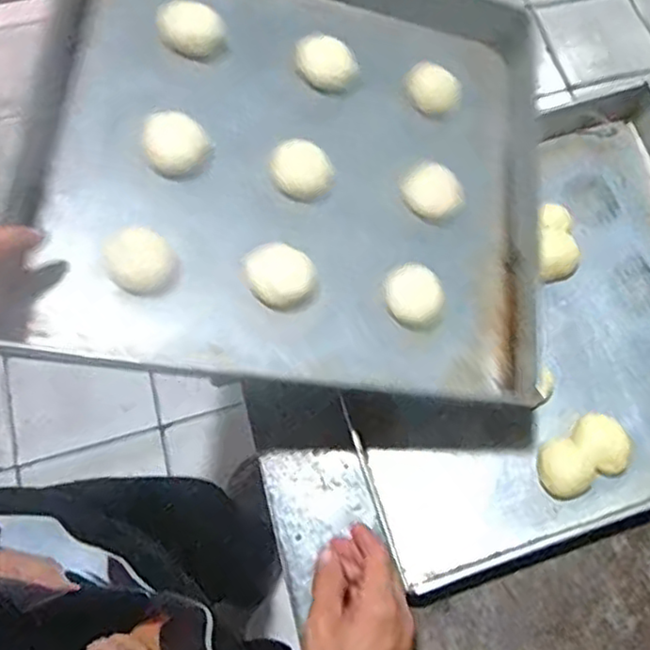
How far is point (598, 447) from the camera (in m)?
0.67
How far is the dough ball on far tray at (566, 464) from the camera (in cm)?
68.1
